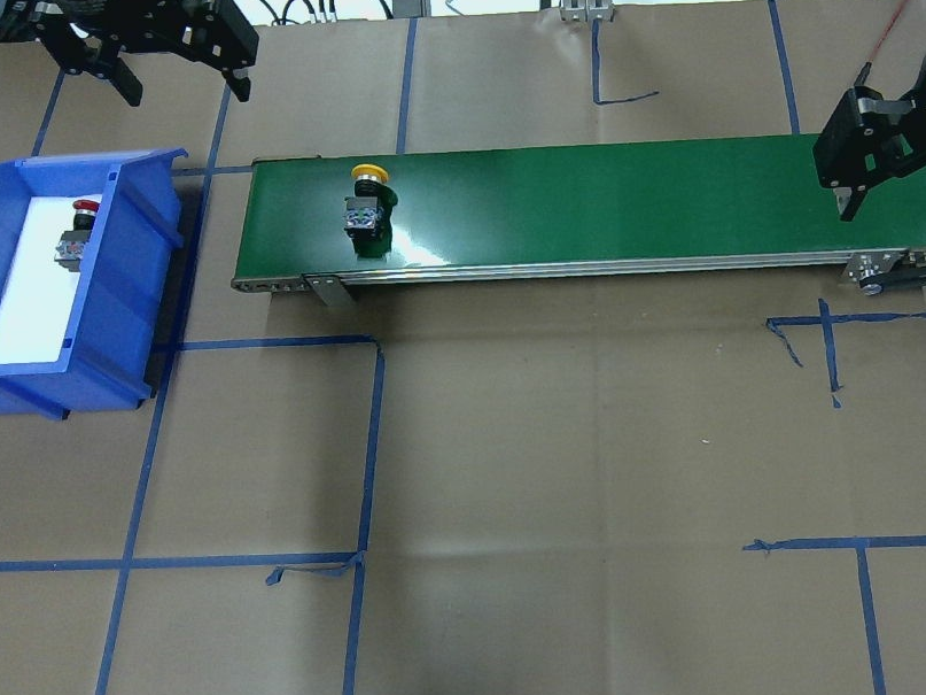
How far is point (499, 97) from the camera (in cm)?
103.1
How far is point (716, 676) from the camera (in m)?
0.73
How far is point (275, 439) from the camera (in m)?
0.85
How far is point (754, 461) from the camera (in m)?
0.81
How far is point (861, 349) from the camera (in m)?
0.86
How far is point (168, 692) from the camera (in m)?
0.75
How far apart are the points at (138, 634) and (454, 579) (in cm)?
31.0
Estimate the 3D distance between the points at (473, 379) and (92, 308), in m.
0.38
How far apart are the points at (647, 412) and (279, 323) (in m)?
0.43
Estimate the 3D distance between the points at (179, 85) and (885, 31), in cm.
93.2
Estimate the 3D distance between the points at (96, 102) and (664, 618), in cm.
97.7
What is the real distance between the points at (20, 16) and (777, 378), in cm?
125.3
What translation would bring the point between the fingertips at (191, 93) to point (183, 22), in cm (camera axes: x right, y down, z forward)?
3.6, -2.5, -8.6
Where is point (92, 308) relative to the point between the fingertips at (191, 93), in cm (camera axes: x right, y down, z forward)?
-15.3, 17.5, 11.4
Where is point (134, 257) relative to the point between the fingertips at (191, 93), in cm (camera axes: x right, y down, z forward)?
-15.6, 11.7, 19.5
